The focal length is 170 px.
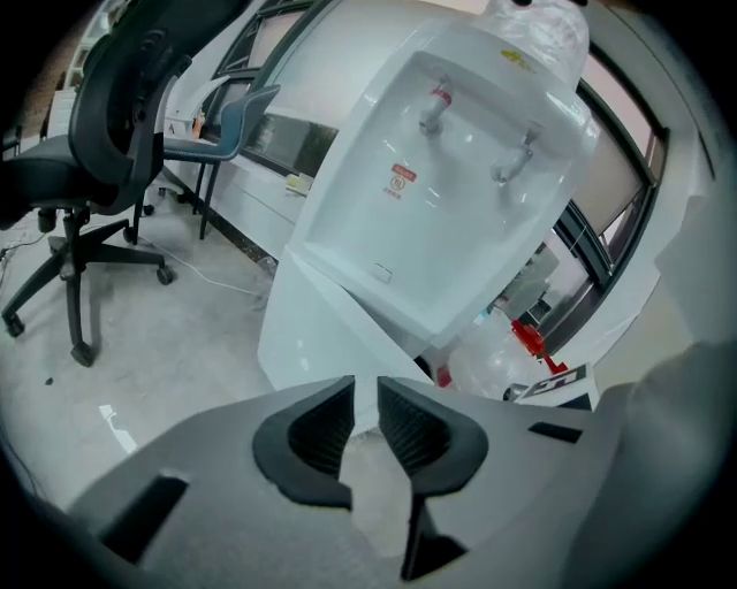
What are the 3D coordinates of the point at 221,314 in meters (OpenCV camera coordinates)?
(-0.499, 0.076, 0.486)

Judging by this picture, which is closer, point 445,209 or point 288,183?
point 445,209

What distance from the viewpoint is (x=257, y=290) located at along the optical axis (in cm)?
64.0

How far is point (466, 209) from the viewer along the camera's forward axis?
0.658ft

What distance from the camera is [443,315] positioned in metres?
0.247

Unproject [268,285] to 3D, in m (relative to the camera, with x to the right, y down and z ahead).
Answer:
(-0.399, -0.026, 0.642)

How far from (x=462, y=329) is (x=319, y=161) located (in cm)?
120.2

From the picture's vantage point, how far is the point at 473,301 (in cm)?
21.7

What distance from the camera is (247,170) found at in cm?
60.4

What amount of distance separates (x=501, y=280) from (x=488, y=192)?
0.117 metres

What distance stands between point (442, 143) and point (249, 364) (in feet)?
2.159

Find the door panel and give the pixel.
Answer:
(310,335)

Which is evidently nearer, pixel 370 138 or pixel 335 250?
pixel 370 138

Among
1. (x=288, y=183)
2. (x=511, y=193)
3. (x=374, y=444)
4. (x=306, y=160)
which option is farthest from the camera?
(x=306, y=160)

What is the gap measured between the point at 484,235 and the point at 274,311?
38.2 centimetres

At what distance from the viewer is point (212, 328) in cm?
43.5

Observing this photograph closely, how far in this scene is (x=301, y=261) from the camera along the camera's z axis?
26.4 centimetres

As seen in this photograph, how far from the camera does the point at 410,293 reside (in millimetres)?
266
